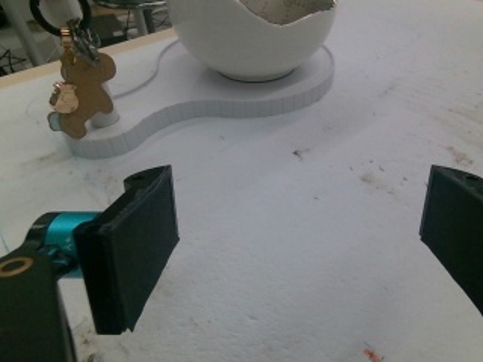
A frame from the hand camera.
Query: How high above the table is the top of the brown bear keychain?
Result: 3.1 inches.
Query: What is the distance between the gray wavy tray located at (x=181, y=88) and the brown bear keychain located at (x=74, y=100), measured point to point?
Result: 3.6 inches.
